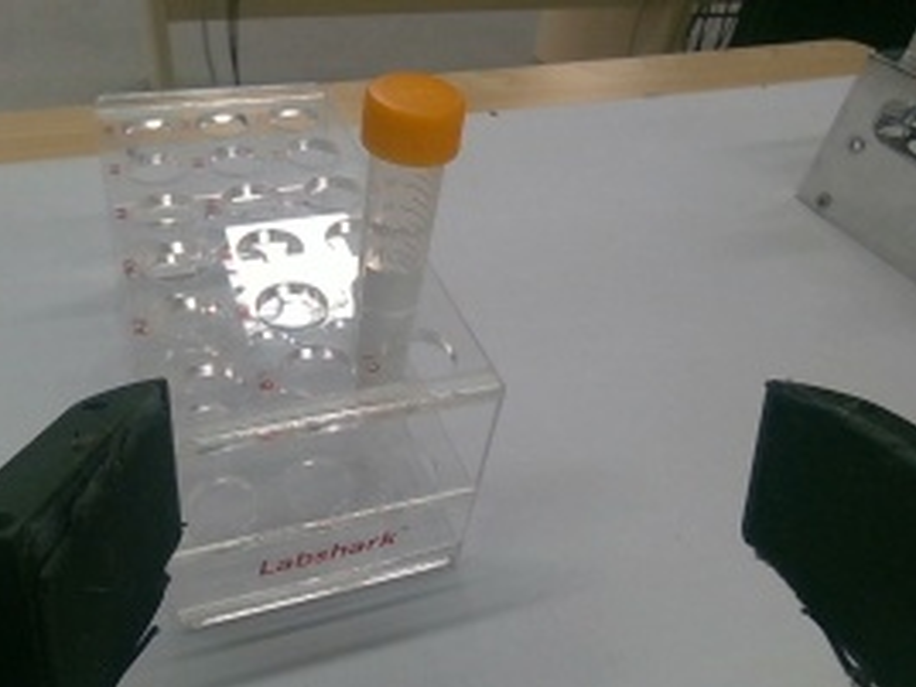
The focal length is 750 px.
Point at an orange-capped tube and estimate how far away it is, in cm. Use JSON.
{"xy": [415, 114], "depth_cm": 14.5}
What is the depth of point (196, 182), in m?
0.218
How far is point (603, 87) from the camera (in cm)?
51.0
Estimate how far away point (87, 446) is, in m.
0.078
